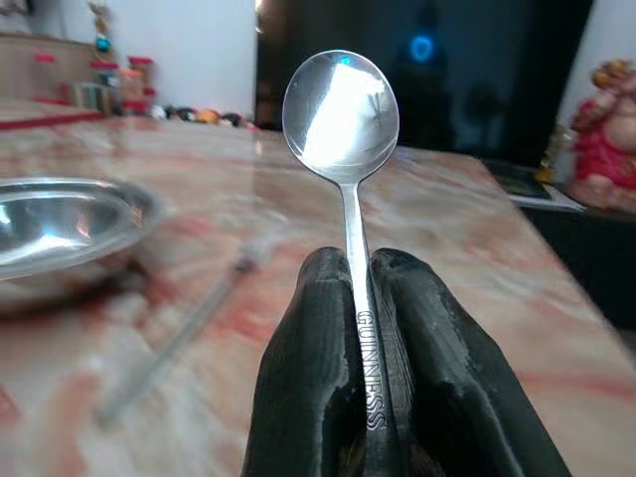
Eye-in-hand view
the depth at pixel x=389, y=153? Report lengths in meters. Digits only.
0.132
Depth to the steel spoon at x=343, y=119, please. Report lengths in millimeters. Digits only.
132
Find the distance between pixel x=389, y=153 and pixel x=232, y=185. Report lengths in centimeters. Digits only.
40.8
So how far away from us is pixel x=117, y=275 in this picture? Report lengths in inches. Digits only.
11.1
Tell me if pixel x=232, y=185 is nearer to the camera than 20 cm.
no
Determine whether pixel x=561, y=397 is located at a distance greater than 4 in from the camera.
yes
